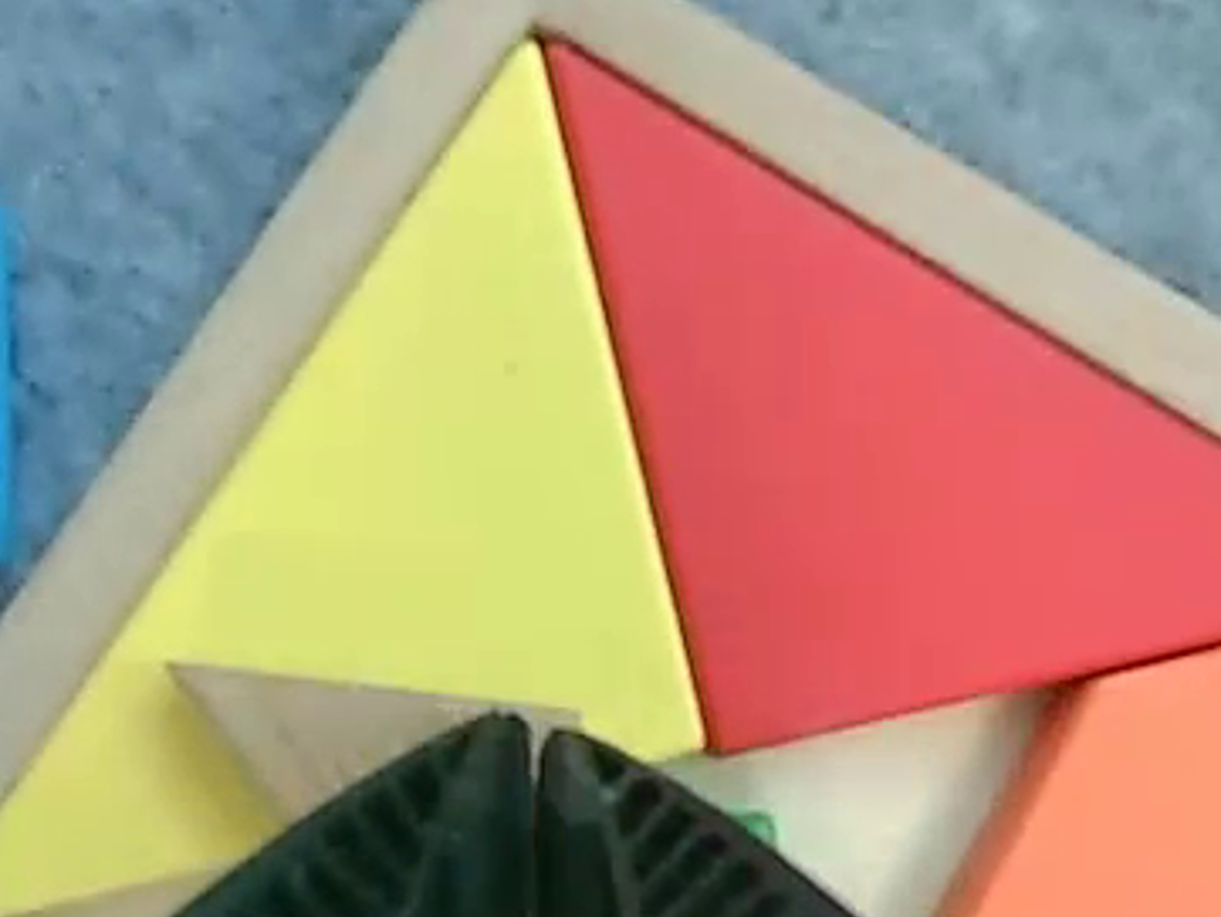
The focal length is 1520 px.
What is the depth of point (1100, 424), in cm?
14.1
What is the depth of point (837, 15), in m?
0.156
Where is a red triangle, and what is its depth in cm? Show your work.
Pixel: (925, 441)
Edge pixels: (731, 746), (996, 309)
Span in pixels = √((996 − 731)² + (746 − 309)²) = 511 px
Actual span ≈ 4.7 cm
Depth = focal length × actual span / span in pixels = 1520 × 4.7 / 511 = 14.0 cm
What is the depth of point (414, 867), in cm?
10.6
